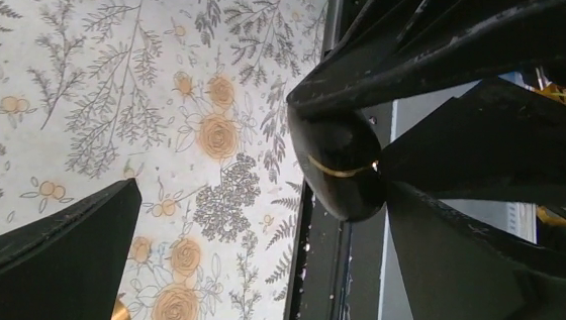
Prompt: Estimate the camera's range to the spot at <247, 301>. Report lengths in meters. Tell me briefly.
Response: Somewhere near 0.387 m.

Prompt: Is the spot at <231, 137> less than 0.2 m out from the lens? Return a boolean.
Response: False

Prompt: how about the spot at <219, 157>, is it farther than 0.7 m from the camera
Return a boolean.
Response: False

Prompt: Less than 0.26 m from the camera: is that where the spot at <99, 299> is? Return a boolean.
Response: True

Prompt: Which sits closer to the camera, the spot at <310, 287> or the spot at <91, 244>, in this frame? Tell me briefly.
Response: Should be the spot at <91, 244>.

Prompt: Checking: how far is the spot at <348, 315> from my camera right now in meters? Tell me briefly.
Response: Roughly 0.464 m from the viewpoint.

